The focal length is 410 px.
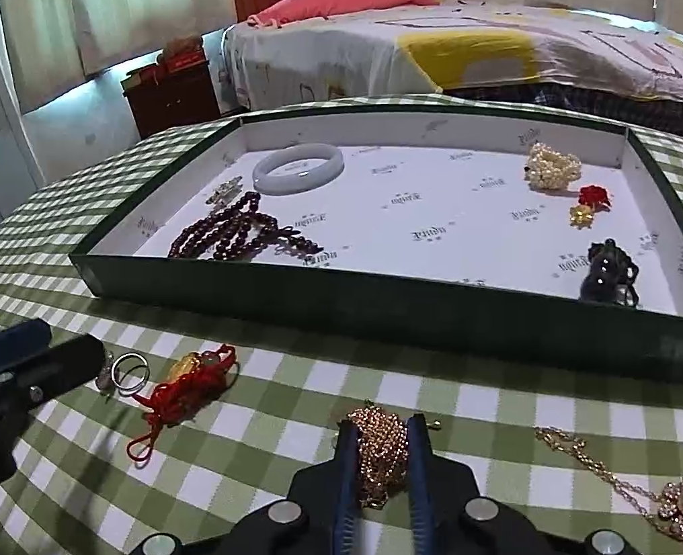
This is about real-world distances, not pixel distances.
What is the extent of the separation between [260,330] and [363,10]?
6.937ft

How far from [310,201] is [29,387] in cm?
20.0

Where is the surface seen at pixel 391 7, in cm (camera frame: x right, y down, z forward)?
(22.0, -143.5, 181.5)

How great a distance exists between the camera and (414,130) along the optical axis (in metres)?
0.310

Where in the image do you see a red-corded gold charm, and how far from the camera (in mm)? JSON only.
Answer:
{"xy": [189, 384], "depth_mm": 152}

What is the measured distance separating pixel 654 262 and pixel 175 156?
45.7 cm

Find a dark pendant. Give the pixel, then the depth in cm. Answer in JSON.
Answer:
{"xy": [610, 272], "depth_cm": 15.0}

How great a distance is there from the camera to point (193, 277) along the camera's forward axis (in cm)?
17.9

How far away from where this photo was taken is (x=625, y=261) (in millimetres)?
155

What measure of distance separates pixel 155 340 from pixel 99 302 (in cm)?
7.5

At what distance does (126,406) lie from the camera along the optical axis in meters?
0.161

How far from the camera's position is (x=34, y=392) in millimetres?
107

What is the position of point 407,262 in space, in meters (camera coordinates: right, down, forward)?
(0.032, -0.008, 0.201)

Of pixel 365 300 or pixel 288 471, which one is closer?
pixel 288 471

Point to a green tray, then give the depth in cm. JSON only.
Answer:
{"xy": [394, 309], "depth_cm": 14.9}

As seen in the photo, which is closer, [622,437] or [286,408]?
[622,437]

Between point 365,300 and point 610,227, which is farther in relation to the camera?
point 610,227

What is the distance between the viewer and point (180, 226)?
0.917 feet

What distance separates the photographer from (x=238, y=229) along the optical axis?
250mm

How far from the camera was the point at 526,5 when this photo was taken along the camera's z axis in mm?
1685
